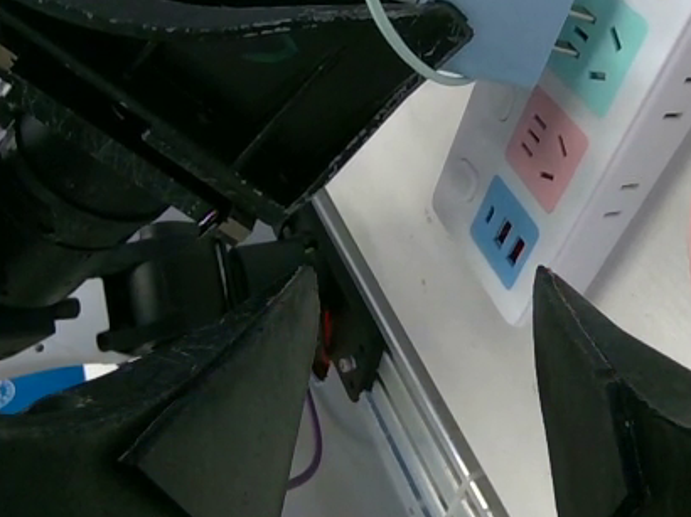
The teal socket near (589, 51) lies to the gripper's right.
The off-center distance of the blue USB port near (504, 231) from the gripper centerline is 2.7 centimetres right.
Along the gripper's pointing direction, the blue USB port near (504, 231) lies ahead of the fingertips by 7.5 centimetres.
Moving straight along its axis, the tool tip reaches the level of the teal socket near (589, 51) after 8.9 centimetres.
